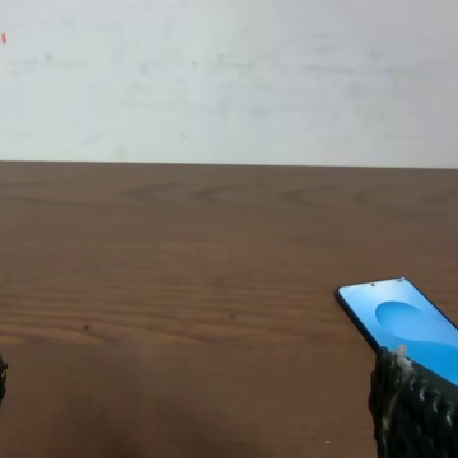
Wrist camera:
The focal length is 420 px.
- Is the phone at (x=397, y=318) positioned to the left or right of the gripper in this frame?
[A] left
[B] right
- B
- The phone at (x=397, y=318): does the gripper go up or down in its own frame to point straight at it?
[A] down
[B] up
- A
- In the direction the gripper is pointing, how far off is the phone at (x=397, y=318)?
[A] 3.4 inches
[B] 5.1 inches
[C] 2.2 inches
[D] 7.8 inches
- D
